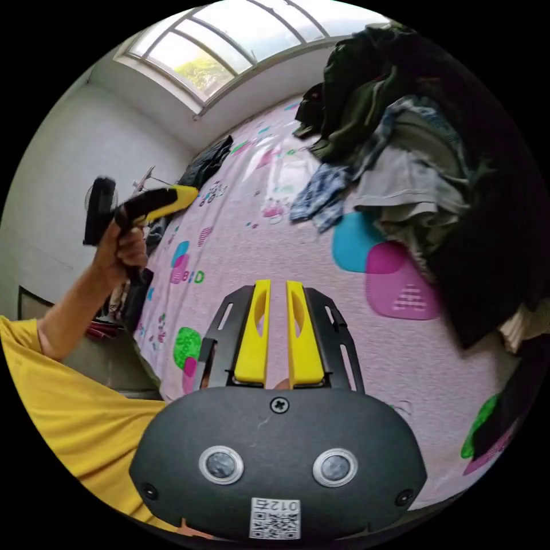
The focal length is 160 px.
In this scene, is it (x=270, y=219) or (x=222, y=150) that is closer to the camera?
(x=270, y=219)

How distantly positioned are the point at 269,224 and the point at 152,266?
0.782m

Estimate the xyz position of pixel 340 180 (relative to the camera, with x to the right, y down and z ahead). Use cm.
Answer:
(12.0, -19.0, 25.8)

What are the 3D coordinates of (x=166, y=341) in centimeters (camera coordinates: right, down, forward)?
(-33.5, 18.4, 40.0)

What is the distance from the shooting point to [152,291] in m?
0.607

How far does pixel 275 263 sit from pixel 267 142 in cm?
61.1

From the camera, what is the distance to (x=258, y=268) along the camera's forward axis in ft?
1.004

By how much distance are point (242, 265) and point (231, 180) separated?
1.410 feet

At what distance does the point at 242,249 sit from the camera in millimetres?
349

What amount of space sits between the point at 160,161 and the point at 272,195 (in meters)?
1.911

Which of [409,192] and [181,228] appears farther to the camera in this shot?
[181,228]

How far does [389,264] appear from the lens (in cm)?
19.1

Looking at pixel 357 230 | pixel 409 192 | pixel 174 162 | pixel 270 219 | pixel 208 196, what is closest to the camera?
pixel 409 192

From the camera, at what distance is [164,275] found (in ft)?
1.878

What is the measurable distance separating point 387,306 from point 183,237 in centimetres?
70.9

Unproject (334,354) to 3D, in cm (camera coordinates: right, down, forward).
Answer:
(2.6, 3.4, 6.6)

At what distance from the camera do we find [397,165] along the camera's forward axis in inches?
6.26

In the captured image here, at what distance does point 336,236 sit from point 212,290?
0.282 metres

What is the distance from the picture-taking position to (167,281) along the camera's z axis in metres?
0.531

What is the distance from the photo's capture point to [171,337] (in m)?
0.387

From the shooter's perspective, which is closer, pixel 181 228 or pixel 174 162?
pixel 181 228

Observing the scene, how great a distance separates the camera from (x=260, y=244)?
32.5cm

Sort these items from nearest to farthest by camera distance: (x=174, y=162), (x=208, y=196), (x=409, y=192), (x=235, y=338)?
(x=235, y=338) → (x=409, y=192) → (x=208, y=196) → (x=174, y=162)
